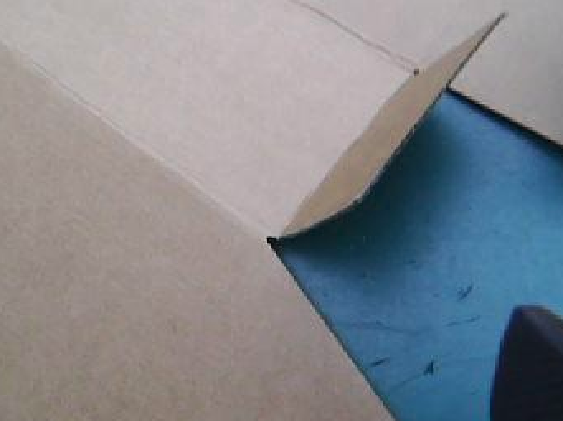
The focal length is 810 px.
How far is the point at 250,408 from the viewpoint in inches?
12.67

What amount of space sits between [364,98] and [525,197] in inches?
3.03

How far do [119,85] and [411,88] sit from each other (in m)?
0.14

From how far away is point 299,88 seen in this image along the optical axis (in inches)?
14.32

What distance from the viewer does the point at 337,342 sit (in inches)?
12.71

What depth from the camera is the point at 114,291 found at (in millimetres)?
344

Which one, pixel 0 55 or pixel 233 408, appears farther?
pixel 0 55

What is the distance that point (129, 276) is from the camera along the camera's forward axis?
13.59 inches

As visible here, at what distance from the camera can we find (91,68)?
15.09 inches

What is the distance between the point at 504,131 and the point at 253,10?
0.411 feet

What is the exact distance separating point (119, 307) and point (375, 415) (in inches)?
4.36

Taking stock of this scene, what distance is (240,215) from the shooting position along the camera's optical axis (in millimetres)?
347

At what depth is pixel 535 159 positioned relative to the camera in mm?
340

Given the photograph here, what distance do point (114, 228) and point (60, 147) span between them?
5.0 cm

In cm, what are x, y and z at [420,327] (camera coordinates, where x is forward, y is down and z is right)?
(32.9, 4.5, 5.3)

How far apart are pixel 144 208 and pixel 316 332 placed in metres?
0.09

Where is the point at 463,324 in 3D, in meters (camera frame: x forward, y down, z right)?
(0.327, 0.043, 0.069)

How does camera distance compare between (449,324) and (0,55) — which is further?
(0,55)

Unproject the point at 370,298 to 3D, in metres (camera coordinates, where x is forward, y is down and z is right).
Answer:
(0.335, 0.035, 0.035)

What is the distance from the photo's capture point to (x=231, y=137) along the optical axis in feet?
1.18
